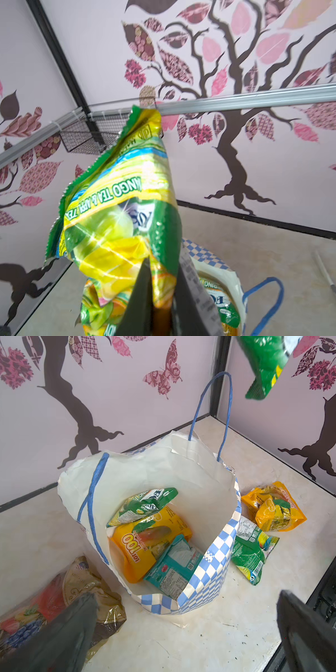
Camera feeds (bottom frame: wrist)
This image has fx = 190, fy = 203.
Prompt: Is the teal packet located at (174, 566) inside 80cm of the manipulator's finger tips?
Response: Yes.

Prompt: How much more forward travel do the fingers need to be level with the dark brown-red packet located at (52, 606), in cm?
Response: 16.7cm.

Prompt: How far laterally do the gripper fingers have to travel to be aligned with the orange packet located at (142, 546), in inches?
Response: 3.9in left.

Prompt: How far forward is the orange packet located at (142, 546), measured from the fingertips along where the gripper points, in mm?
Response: 297mm.

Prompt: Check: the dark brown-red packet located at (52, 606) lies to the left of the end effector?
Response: Yes.

